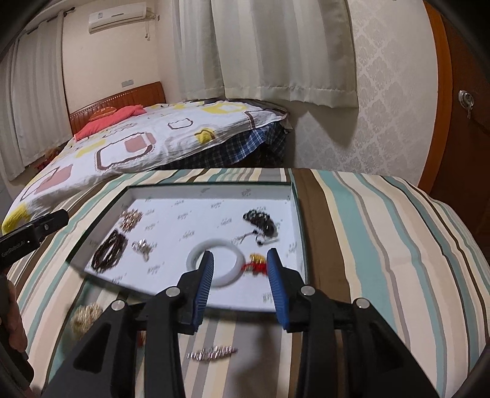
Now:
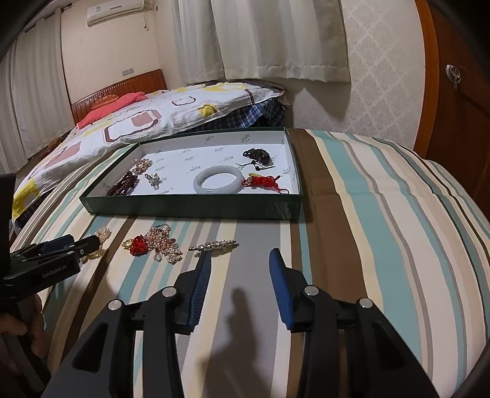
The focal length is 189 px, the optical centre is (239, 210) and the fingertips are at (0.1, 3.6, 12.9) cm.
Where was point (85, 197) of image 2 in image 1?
[71, 260]
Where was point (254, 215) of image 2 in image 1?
[254, 316]
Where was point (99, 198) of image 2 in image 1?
[85, 263]
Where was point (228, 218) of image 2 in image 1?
[226, 317]
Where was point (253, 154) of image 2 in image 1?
[255, 220]
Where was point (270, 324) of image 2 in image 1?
out of view
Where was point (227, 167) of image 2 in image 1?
[225, 241]
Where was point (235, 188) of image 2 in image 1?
[234, 275]
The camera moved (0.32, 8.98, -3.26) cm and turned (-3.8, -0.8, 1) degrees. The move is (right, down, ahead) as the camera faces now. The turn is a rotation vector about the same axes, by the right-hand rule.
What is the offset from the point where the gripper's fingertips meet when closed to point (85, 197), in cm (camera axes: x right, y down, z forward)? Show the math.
In image 1: (71, 260)
Lens distortion: too large to triangulate
Estimated depth ≈ 22.1 cm
Right of the camera ≈ -24.0 cm
Down from the camera ≈ -2.0 cm
From the fingertips = (right, down, depth) − fingertips = (-24.0, -2.0, 22.1) − (0.1, 3.6, 12.9) = (-24.1, -5.6, 9.2) cm
Would closing now pinch that exact spot? no
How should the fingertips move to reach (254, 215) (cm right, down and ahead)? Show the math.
In image 1: (254, 316)
Lens distortion: too large to triangulate
Estimated depth ≈ 19.9 cm
Right of the camera = (x − centre x) × depth ÷ focal length = (254 − 239) × 19.9 ÷ 189 = 1.6 cm
Down from the camera = (y − centre y) × depth ÷ focal length = (215 − 210) × 19.9 ÷ 189 = 0.5 cm
From the fingertips = (right, down, depth) − fingertips = (1.6, 0.5, 19.9) − (0.1, 3.6, 12.9) = (1.5, -3.1, 7.0) cm
Would closing now pinch that exact spot? no
